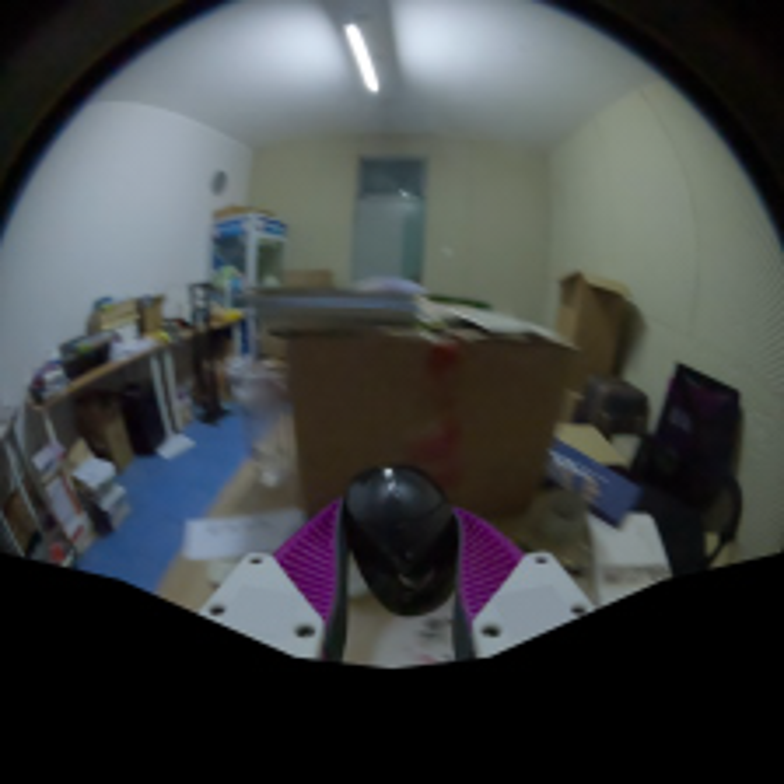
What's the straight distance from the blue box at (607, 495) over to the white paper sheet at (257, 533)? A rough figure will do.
Roughly 67 centimeters.
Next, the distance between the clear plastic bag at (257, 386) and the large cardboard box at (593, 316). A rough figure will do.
Roughly 208 centimeters.
